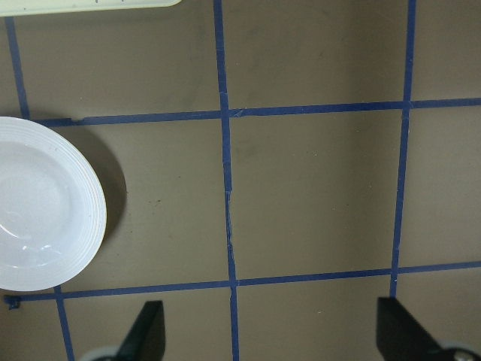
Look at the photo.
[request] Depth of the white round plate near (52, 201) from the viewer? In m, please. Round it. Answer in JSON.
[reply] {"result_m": 0.45}
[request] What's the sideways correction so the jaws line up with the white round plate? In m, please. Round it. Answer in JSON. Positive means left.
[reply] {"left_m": 0.26}
